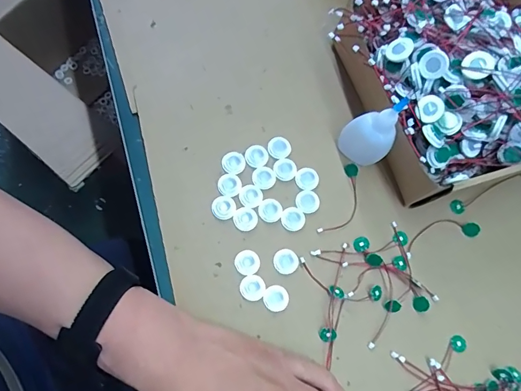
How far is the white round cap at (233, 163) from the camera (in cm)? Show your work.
Endpoints: (221, 163), (245, 163)
Actual span ≈ 2.5 cm
Span in pixels = 245 − 221 = 24 px
Focal length ≈ 400 px
Depth = focal length × actual span / span in pixels = 400 × 2.5 / 24 = 41.7 cm
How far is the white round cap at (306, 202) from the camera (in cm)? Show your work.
Endpoints: (295, 201), (320, 201)
Actual span ≈ 2.4 cm
Span in pixels = 320 − 295 = 25 px
Depth = focal length × actual span / span in pixels = 400 × 2.4 / 25 = 38.4 cm
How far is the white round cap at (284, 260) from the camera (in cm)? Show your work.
Endpoints: (286, 248), (286, 275)
Actual span ≈ 2.5 cm
Span in pixels = 275 − 248 = 27 px
Depth = focal length × actual span / span in pixels = 400 × 2.5 / 27 = 37.0 cm
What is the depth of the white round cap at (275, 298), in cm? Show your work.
Endpoints: (275, 285), (275, 312)
Actual span ≈ 2.5 cm
Span in pixels = 312 − 285 = 27 px
Depth = focal length × actual span / span in pixels = 400 × 2.5 / 27 = 37.0 cm
